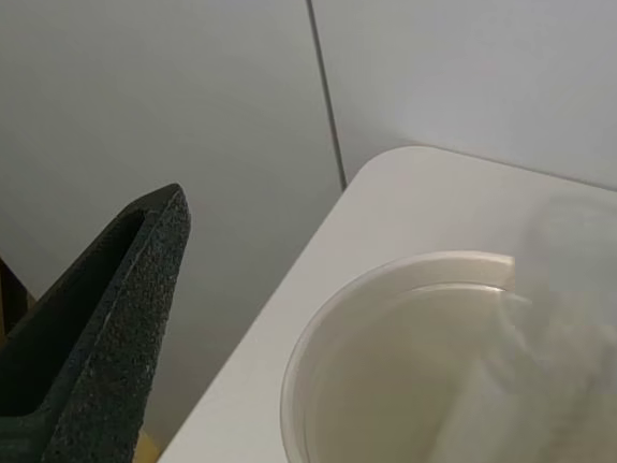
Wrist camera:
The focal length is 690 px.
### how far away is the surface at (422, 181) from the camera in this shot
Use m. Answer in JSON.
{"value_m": 0.329}

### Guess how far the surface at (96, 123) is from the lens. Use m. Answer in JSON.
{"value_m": 0.494}

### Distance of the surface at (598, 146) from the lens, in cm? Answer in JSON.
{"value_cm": 29.0}

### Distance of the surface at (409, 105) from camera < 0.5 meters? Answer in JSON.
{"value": true}

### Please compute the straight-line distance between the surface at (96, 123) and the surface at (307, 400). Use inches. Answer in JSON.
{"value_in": 14.6}

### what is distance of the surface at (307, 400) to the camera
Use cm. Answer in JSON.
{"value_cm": 17.1}

